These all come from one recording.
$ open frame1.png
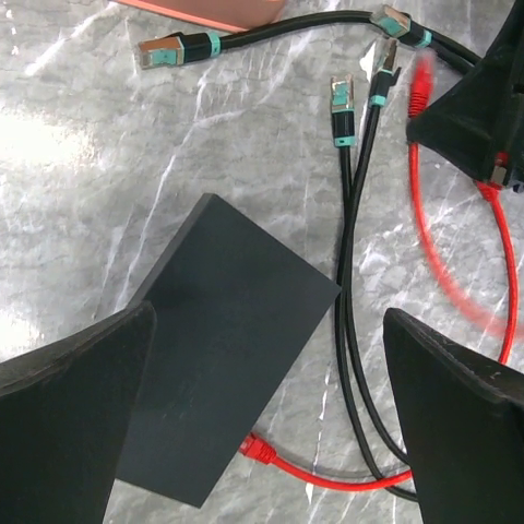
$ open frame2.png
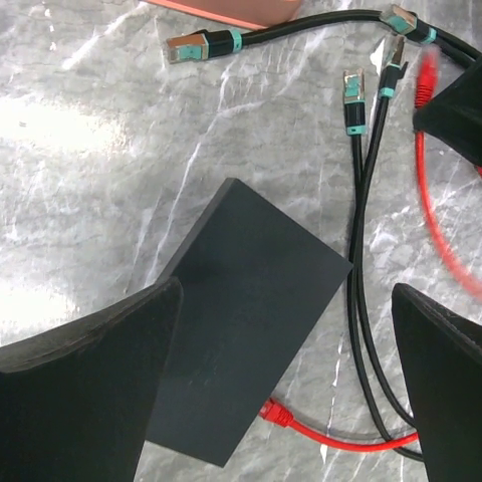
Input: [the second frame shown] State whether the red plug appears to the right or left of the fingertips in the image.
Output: right
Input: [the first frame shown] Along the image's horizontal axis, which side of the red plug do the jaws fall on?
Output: left
